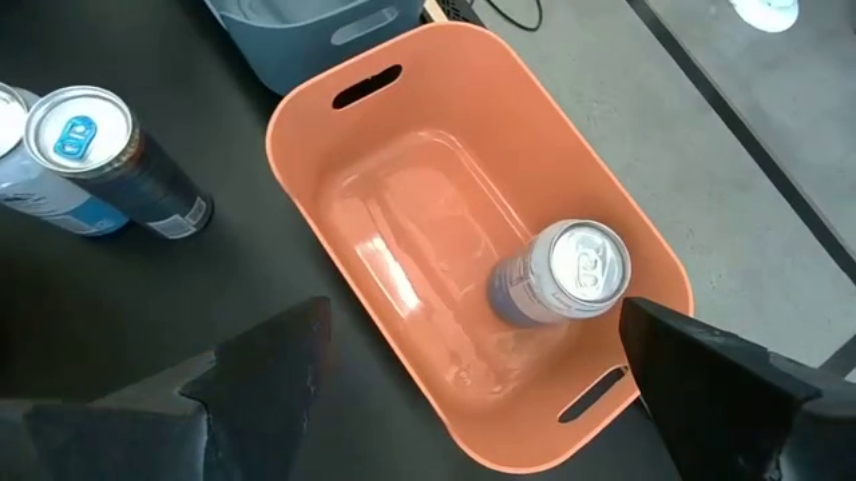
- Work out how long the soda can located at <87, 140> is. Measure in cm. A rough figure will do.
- 13 centimeters
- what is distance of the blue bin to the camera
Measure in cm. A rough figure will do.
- 30 centimeters
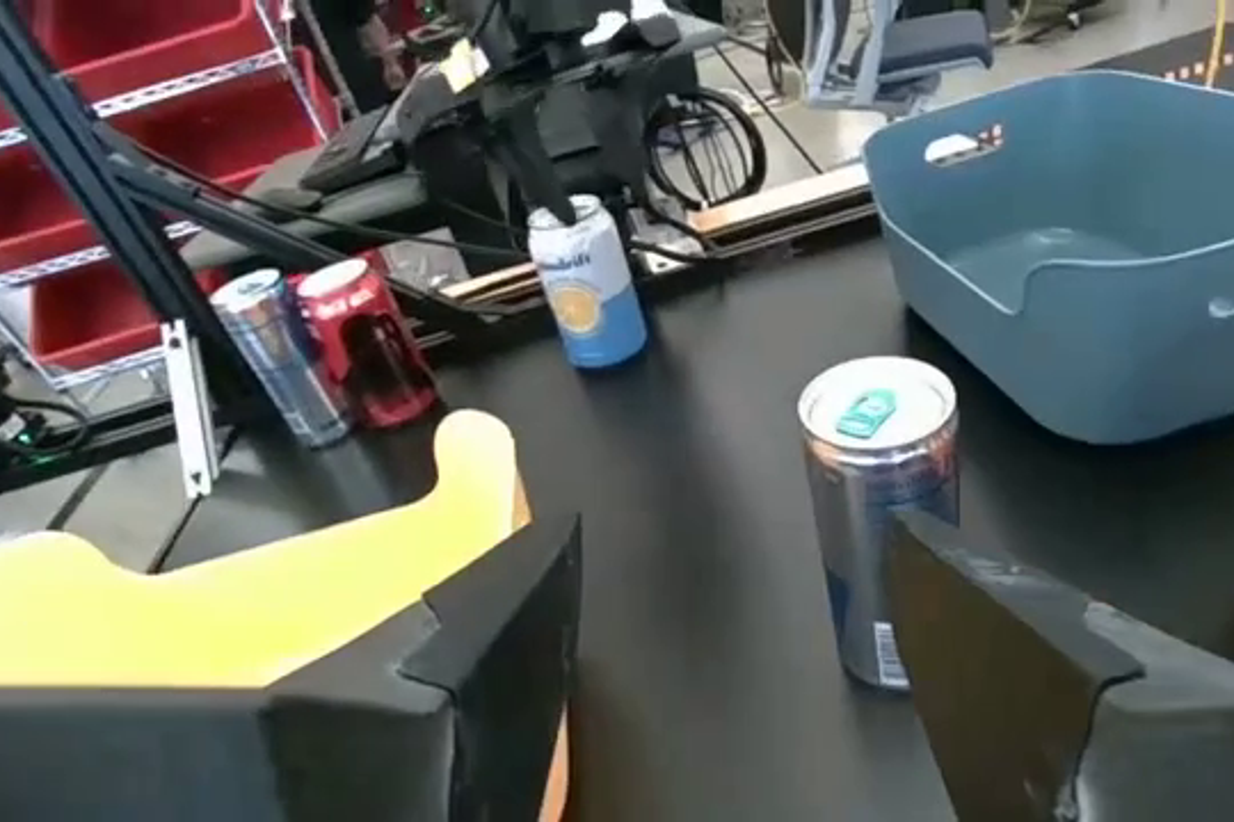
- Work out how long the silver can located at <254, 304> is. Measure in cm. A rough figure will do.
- 14 centimeters
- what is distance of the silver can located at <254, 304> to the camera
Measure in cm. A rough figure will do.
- 53 centimeters
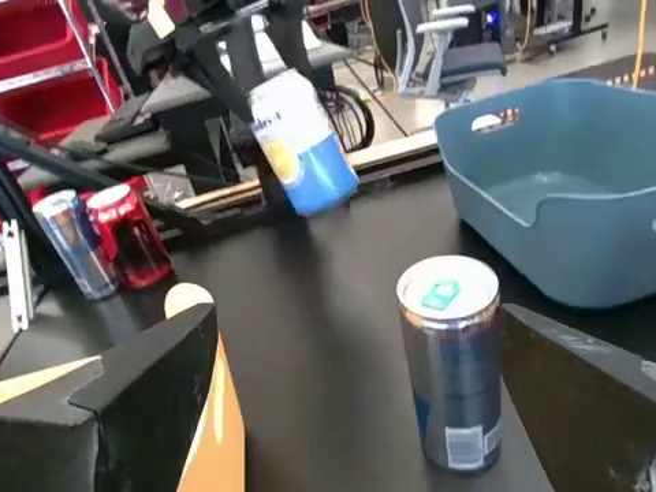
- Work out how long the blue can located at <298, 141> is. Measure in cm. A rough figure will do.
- 12 centimeters
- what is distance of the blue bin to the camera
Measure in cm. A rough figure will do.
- 51 centimeters
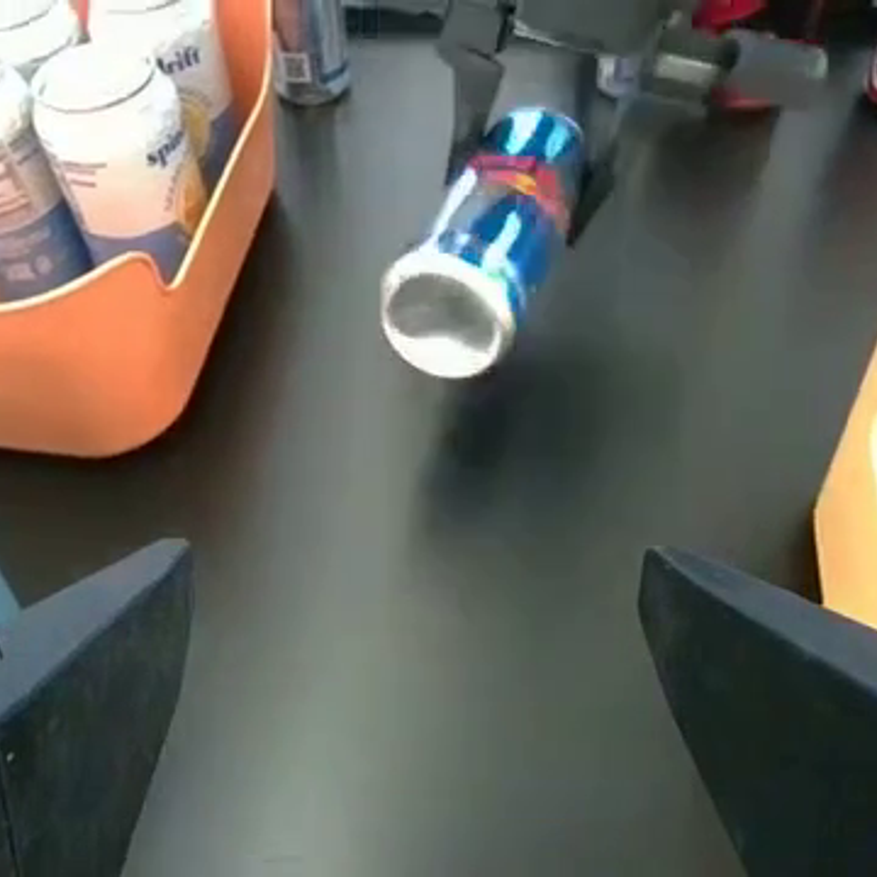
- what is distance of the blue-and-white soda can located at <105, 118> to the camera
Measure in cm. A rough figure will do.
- 34 centimeters
